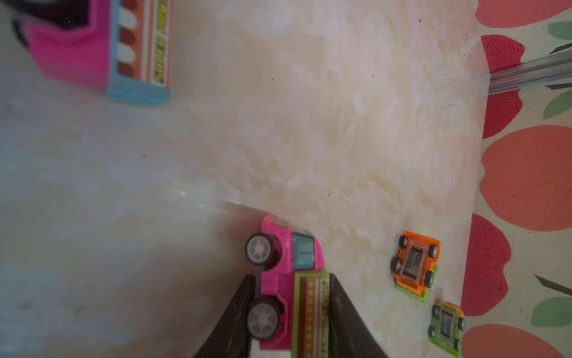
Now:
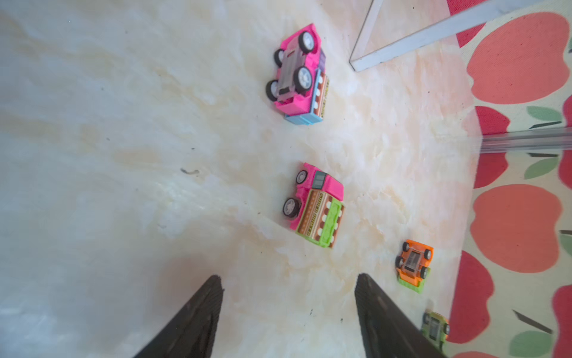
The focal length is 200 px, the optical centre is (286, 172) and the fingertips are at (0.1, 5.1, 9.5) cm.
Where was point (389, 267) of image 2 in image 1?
[382, 276]
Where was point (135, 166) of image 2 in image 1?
out of view
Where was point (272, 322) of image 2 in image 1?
out of view
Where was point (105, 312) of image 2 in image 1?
out of view
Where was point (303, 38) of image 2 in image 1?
out of view
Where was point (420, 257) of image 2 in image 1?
[423, 257]
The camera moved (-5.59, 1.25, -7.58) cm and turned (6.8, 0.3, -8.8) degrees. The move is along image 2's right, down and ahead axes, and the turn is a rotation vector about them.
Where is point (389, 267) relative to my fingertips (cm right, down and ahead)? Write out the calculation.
Same point in image 1: (382, 276)
Lens distortion: small
Corrected for the turn = (382, 276) rotated by (-6.8, -0.3, 8.8) degrees = (368, 323)
Disparity in y = 323 − 267 = 56 px
Pixels from centre = 323 − 172 = 151 px
Depth = (focal length × move down − pixels from centre × move ahead) ÷ disparity = (200 × 1.25 − 151 × (-7.58)) ÷ 56 = (250 − (-1144.58)) ÷ 56 = 1394.58 ÷ 56 = 24.9 cm
Right of the camera ≈ 12.8 cm
Down from the camera ≈ 11.0 cm
From the fingertips = (right, down, depth) − fingertips = (12.8, 11.0, 24.9) − (0.1, 5.1, 9.5) = (12.7, 5.9, 15.4) cm
Is that point where the fingertips would close? no
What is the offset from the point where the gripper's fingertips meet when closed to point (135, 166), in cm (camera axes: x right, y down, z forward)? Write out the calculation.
Same point in image 1: out of view, so can't triangulate
Depth by eye ≈ 9.7 cm
Right of the camera = (x − centre x) × depth ÷ focal length = (135 − 286) × 9.7 ÷ 200 = -7.3 cm
Down from the camera = (y − centre y) × depth ÷ focal length = (166 − 172) × 9.7 ÷ 200 = -0.3 cm
From the fingertips = (right, down, depth) − fingertips = (-7.3, -0.3, 9.7) − (0.1, 5.1, 9.5) = (-7.4, -5.4, 0.2) cm
Is that point where the fingertips would close? no
